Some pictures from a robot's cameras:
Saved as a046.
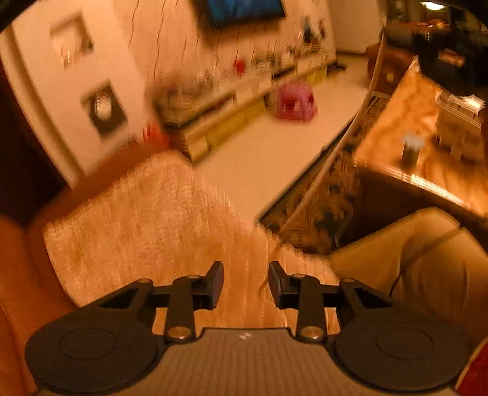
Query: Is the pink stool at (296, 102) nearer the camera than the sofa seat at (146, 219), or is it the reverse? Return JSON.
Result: {"value": "sofa seat"}
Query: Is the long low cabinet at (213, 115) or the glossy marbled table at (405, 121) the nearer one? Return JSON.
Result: {"value": "glossy marbled table"}
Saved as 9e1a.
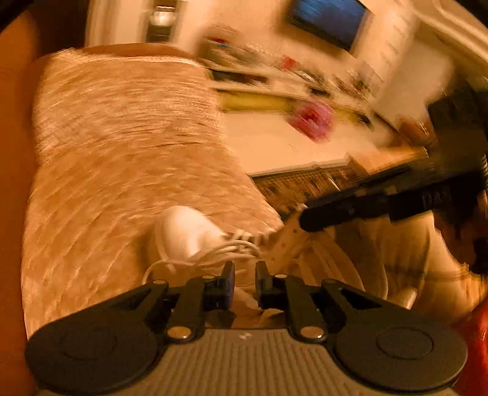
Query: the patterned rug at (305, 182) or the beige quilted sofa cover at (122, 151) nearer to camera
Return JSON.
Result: {"value": "beige quilted sofa cover"}
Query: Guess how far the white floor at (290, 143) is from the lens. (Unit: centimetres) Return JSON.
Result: {"value_cm": 157}
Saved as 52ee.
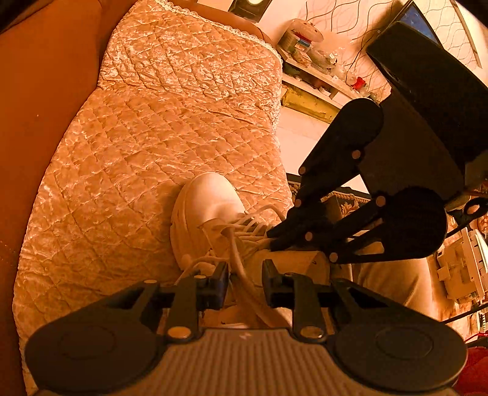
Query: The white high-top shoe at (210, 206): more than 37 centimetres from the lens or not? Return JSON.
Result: {"value": false}
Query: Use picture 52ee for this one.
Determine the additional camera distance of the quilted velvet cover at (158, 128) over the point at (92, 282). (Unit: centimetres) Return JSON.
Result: {"value_cm": 18}
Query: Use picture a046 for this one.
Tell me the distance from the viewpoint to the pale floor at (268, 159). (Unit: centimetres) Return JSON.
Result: {"value_cm": 146}
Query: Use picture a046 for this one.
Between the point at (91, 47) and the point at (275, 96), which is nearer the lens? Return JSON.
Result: {"value": "point at (91, 47)"}
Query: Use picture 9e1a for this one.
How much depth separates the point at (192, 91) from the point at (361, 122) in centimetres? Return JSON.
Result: {"value_cm": 219}
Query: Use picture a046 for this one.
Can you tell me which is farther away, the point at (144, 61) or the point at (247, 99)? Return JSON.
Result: {"value": "point at (247, 99)"}
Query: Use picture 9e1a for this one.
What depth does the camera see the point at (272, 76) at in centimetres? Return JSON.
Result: {"value_cm": 155}
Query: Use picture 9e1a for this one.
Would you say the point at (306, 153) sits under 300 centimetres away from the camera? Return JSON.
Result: {"value": true}
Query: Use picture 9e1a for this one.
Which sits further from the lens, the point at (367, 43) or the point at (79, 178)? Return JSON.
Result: {"value": "point at (367, 43)"}
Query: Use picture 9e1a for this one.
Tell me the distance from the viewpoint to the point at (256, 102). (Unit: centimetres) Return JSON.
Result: {"value_cm": 169}
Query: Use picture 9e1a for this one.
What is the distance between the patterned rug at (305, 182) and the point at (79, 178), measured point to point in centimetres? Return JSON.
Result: {"value_cm": 112}
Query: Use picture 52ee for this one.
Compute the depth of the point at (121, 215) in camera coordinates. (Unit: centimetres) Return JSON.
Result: {"value_cm": 30}
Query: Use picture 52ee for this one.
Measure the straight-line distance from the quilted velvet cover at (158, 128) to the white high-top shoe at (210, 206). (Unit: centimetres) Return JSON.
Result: {"value_cm": 24}
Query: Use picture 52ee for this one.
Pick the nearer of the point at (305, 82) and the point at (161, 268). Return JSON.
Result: {"value": "point at (161, 268)"}
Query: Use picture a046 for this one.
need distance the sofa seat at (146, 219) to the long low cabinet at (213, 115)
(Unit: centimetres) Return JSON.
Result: {"value_cm": 127}
